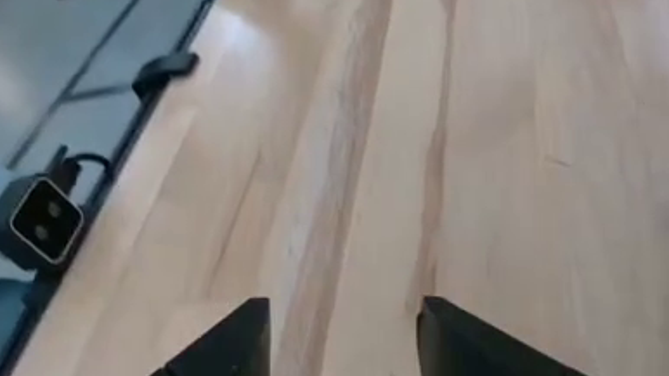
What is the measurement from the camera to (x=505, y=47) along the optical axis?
1.203 feet

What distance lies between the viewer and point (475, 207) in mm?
287

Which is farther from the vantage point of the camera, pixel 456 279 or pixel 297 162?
pixel 297 162

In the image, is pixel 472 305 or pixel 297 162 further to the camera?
pixel 297 162

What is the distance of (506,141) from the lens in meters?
0.31

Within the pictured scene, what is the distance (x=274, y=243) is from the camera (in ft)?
1.02

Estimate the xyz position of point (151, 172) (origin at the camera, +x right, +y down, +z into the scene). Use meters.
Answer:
(-0.130, -0.011, 0.392)

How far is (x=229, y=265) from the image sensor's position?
1.009 ft

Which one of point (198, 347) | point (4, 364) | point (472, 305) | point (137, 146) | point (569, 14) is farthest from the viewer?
point (137, 146)

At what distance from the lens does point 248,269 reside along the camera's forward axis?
30.2 cm

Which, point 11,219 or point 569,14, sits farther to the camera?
point 569,14

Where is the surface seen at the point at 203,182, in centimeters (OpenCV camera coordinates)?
(-8.7, -0.3, 36.6)

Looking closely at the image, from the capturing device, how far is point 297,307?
276mm

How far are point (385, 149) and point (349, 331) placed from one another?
119 mm

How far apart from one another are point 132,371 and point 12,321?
0.10m

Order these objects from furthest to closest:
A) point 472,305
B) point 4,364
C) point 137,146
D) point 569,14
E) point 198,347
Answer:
point 137,146, point 569,14, point 4,364, point 472,305, point 198,347

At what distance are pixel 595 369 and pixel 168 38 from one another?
1.549ft

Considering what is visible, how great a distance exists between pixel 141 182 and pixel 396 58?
0.643ft

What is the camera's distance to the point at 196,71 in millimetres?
470

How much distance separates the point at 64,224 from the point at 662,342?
1.061 feet

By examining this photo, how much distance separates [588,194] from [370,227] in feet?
0.34

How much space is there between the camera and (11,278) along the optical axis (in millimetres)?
342

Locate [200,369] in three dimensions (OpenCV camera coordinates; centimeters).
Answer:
(-1.8, 2.4, 7.1)
